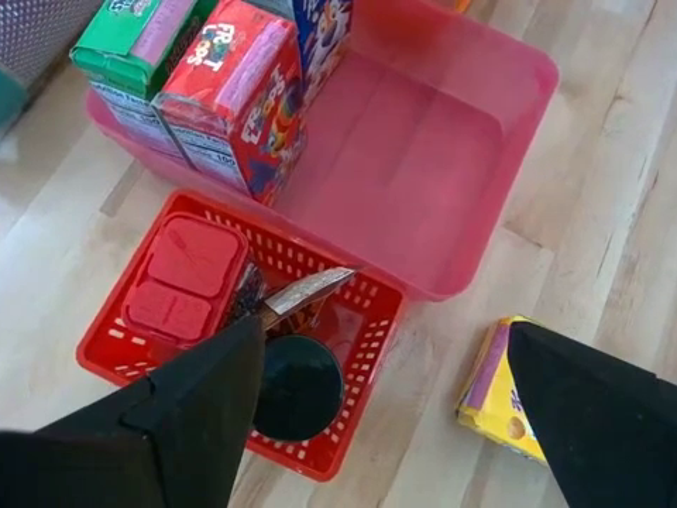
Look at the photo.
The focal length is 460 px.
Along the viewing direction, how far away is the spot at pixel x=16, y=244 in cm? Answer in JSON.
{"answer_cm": 31.4}
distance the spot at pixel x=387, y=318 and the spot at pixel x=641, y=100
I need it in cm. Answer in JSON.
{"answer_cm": 29.5}
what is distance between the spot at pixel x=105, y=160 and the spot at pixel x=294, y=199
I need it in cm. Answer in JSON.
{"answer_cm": 14.1}
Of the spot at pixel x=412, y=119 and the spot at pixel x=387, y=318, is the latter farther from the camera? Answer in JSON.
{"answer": false}
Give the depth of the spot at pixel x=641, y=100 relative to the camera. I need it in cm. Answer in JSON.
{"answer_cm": 37.2}
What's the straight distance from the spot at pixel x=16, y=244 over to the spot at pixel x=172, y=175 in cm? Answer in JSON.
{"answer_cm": 12.1}
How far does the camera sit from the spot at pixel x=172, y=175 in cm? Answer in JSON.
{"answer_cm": 30.2}
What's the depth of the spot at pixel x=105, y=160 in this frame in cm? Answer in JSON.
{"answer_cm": 33.5}
